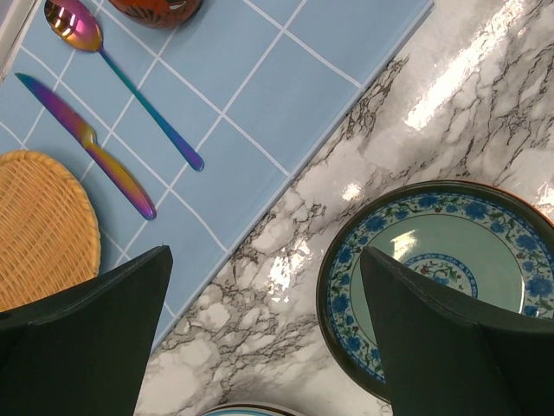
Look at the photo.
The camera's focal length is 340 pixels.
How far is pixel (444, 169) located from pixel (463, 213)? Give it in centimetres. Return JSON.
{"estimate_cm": 4.5}
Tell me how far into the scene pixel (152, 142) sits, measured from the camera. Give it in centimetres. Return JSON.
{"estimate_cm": 30.6}
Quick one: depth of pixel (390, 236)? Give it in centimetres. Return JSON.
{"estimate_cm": 22.1}
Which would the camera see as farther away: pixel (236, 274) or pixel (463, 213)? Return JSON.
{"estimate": "pixel (236, 274)"}
